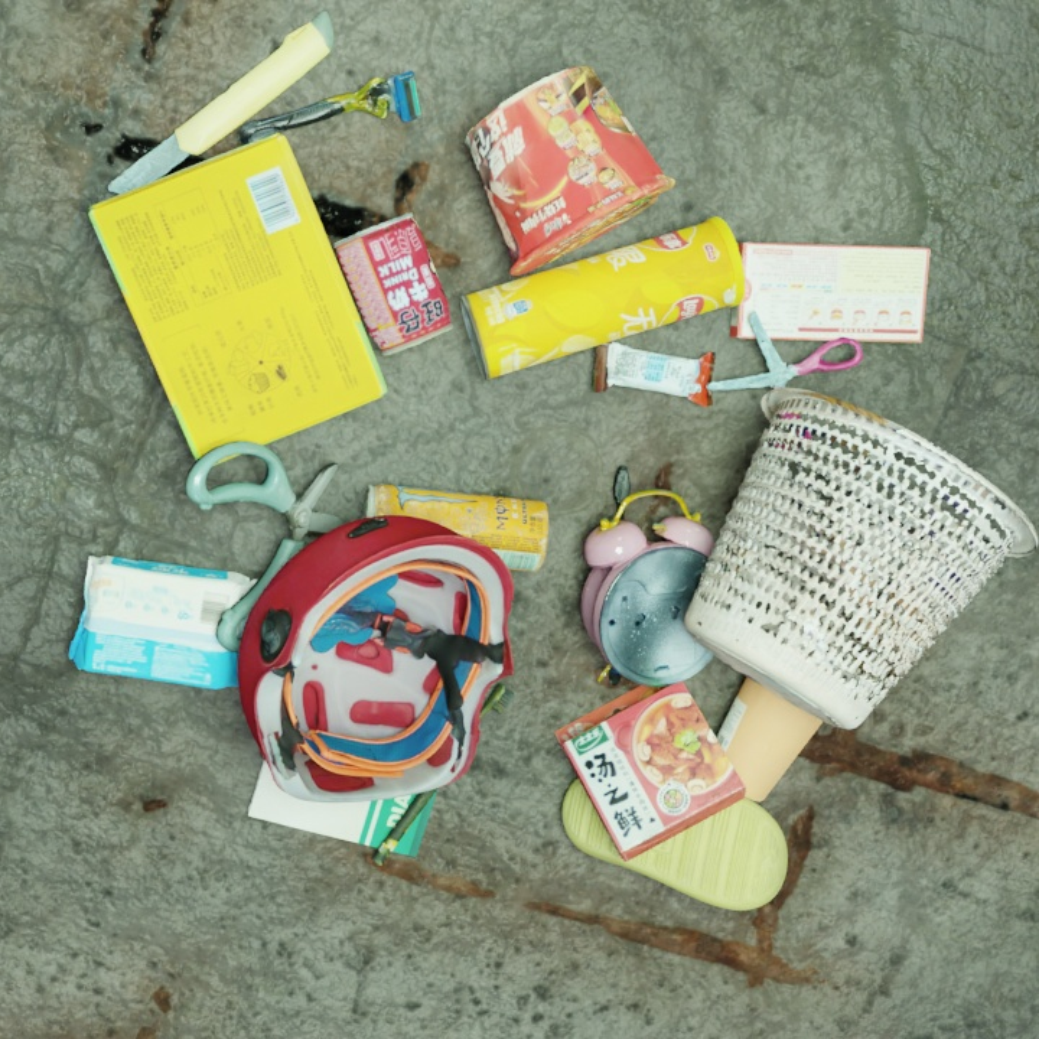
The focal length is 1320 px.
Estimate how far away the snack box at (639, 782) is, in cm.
108.3
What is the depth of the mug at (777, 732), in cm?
111.2
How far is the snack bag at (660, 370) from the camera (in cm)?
107.2
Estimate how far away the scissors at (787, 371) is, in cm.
107.4
